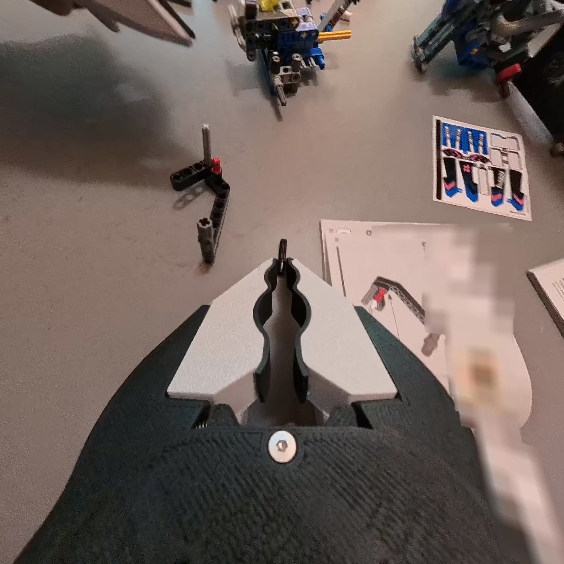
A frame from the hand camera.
Q1. What's the camera's distance to point (341, 249)? No need to be exact.
A1. The depth is 6 inches.

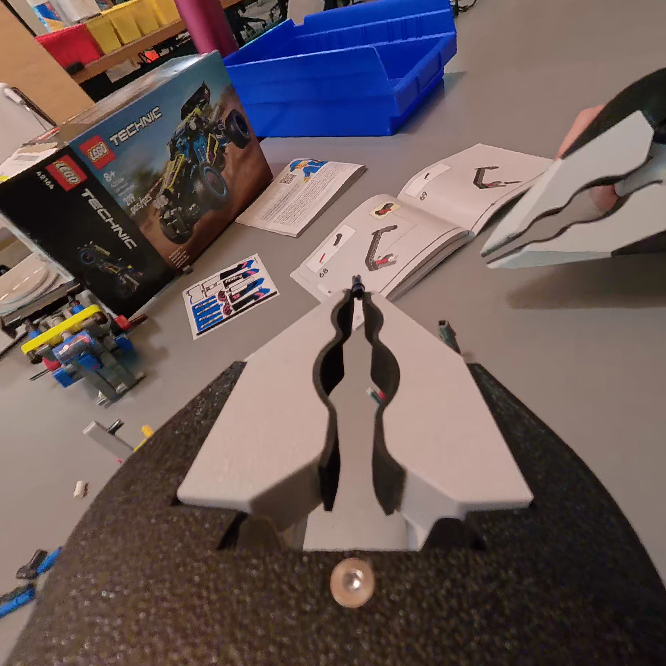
Q2. What's the camera's distance to point (292, 517)? No need to be exact.
A2. The depth is 3 inches.

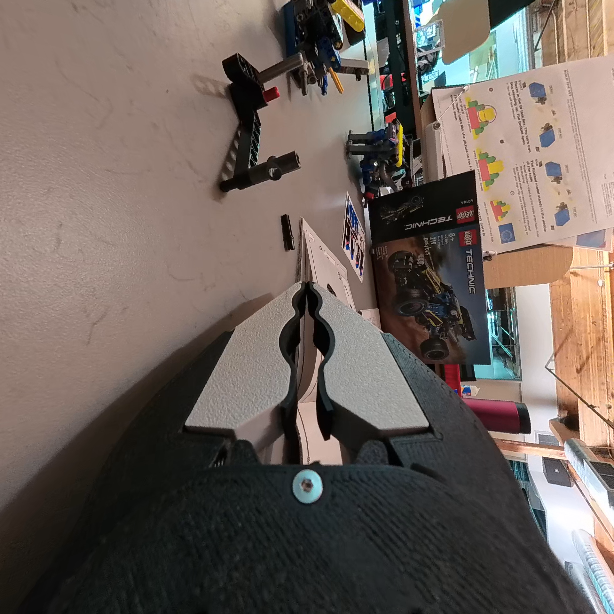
Q3. What's the camera's distance to point (487, 130)? No need to be exact.
A3. The depth is 17 inches.

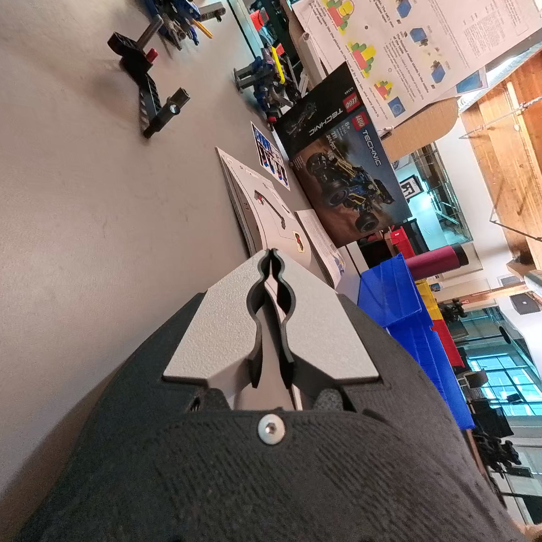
Q4. What's the camera's distance to point (336, 196)? No need to be exact.
A4. The depth is 16 inches.

